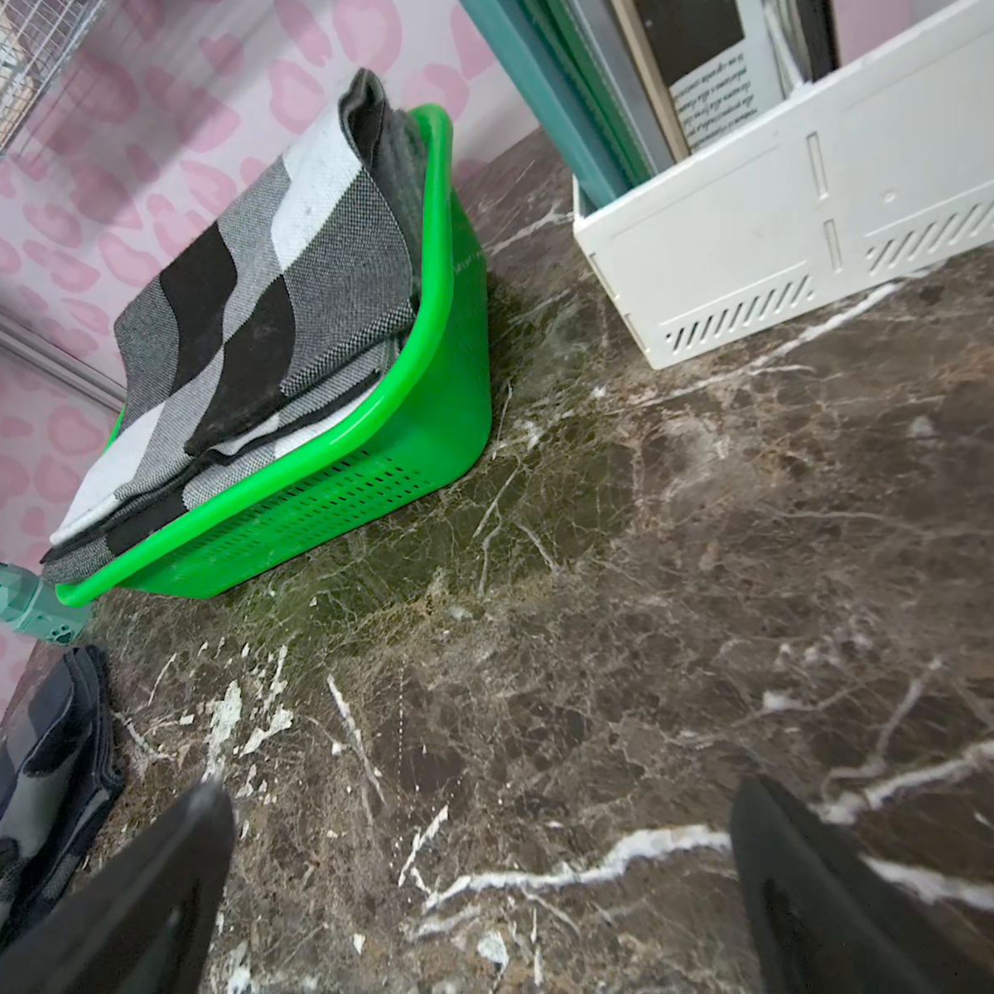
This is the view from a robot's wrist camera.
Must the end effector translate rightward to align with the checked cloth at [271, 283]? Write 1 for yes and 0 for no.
0
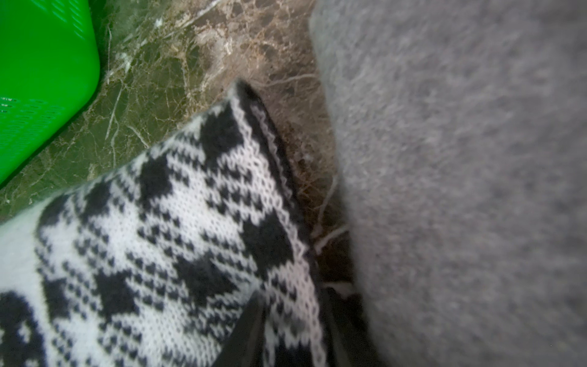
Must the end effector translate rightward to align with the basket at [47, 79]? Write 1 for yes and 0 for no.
0
